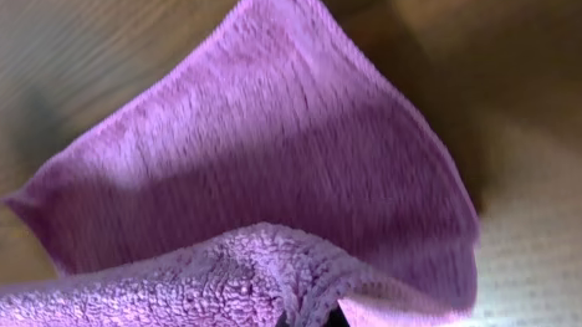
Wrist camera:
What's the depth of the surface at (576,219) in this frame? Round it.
13 cm

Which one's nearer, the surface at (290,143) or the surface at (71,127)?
the surface at (290,143)

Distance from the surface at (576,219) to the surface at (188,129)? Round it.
18 cm

